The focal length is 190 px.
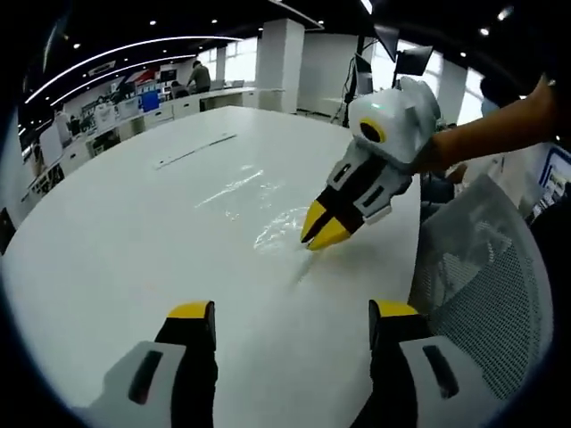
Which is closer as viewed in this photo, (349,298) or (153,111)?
(349,298)

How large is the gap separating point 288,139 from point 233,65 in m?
5.905

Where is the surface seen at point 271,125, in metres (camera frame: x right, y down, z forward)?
(-0.076, -0.366, 0.708)

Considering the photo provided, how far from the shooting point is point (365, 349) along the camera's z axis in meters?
0.146

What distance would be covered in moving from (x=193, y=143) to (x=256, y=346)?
597mm

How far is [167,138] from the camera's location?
22.99 inches

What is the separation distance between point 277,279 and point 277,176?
0.231m

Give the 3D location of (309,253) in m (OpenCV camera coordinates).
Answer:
(0.025, 0.051, 0.243)

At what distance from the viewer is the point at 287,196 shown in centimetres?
33.4

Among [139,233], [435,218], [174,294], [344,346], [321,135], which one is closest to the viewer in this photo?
[344,346]

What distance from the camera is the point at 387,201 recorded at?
0.165 metres

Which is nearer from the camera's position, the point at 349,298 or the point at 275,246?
the point at 349,298

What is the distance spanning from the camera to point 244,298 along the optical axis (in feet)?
0.618

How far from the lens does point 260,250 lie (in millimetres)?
241

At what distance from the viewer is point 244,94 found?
2486 mm

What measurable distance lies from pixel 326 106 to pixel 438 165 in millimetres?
4923

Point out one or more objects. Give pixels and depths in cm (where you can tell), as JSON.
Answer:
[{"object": "white table", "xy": [116, 241]}, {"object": "grey mesh chair", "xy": [482, 294]}, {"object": "thin long strip", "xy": [196, 150], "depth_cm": 48.3}, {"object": "clear resealable bag", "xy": [259, 201]}]

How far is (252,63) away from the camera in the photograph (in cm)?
392.2
